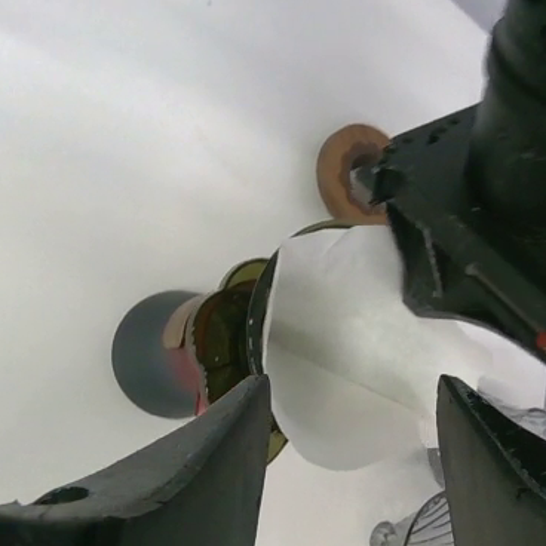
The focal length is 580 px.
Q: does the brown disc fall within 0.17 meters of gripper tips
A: No.
